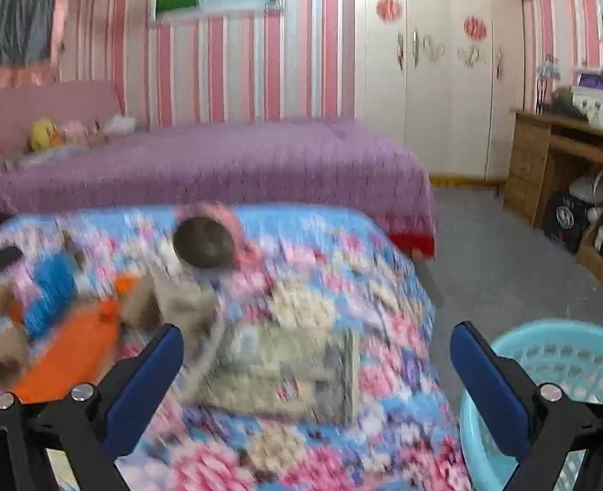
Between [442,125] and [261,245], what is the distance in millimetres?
2400

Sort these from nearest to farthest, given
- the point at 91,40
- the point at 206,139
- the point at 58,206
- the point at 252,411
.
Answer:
the point at 252,411 → the point at 58,206 → the point at 206,139 → the point at 91,40

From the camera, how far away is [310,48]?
254.1 centimetres

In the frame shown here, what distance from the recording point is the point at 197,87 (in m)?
2.655

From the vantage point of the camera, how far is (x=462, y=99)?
218.4 centimetres

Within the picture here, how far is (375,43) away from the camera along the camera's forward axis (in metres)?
2.006

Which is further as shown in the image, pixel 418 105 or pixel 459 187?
pixel 459 187

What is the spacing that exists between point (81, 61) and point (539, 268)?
3643mm

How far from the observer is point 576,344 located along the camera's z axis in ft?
0.771

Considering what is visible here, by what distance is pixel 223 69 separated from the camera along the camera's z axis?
259.4cm

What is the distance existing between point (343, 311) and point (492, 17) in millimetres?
2960

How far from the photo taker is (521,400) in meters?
0.060

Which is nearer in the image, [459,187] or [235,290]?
[235,290]

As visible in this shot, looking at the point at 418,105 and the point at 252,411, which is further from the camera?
the point at 418,105

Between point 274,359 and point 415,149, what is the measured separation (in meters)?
2.476

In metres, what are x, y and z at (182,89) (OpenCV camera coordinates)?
(-1.138, -1.451, 2.652)

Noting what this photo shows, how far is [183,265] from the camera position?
1.239 ft

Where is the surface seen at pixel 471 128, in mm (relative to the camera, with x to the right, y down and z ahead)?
(1406, -954, 2285)

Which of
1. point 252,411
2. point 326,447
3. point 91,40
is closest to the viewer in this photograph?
point 326,447

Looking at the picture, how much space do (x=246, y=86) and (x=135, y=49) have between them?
4.078ft

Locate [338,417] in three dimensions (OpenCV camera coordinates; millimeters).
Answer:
(23, 114, 192)

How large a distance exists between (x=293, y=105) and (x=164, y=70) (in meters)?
1.321

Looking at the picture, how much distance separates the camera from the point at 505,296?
1114 mm
